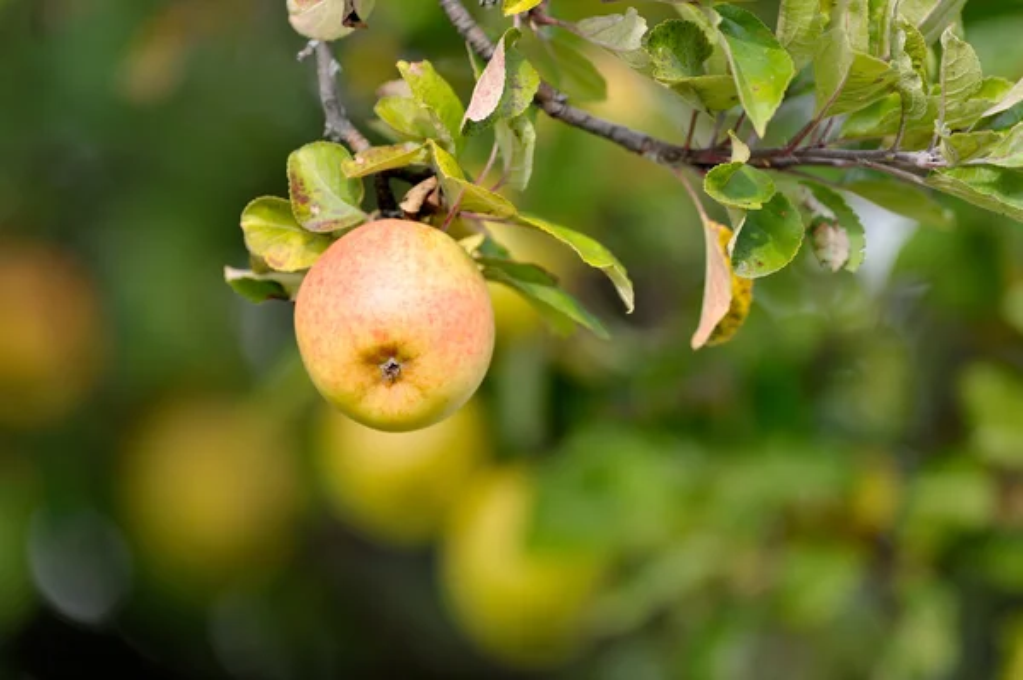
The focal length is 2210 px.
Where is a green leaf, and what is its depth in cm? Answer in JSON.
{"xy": [543, 295], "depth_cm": 79.5}
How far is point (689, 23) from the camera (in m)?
0.750
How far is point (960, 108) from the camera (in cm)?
75.5
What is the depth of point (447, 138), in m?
0.767
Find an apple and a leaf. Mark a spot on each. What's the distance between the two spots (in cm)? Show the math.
Apple: at (396, 324), depth: about 73.8 cm
Leaf: at (713, 283), depth: about 78.8 cm
Gap across the image: about 11.1 cm
Depth gap = 78.8 - 73.8 = 5.0 cm
Straight-line distance = sqrt(gap across the image^2 + depth gap^2) = sqrt(11.1^2 + 5.0^2) = 12.2 cm
